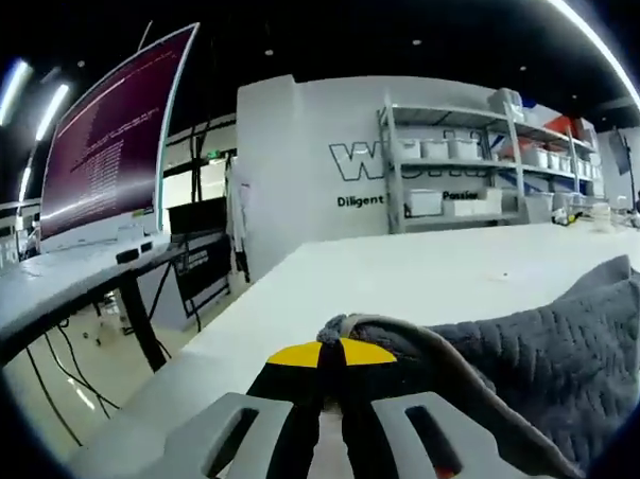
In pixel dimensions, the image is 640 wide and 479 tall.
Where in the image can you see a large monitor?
[113, 147]

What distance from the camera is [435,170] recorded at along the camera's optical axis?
235.9cm

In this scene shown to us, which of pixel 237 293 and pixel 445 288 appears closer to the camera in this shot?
pixel 445 288

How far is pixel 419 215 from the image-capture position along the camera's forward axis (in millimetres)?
2119

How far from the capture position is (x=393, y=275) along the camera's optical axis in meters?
0.412

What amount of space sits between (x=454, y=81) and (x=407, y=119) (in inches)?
48.57

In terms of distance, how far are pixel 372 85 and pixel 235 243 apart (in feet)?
8.162

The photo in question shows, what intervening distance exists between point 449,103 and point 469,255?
2.819 meters

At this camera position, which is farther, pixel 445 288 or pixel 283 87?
pixel 283 87

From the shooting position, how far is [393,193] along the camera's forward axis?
2.363 m

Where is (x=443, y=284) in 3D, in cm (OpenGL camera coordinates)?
(20.3, -7.5, -32.9)

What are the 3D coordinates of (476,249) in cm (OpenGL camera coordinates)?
(42.7, -2.7, -51.1)

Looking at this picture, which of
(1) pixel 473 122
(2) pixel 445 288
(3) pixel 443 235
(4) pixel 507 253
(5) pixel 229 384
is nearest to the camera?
(5) pixel 229 384

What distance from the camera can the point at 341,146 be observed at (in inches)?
96.66

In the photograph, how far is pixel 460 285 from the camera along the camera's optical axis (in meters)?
0.311

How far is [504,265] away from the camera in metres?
0.349

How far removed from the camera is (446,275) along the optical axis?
0.369 metres

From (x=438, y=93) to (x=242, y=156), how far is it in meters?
2.621
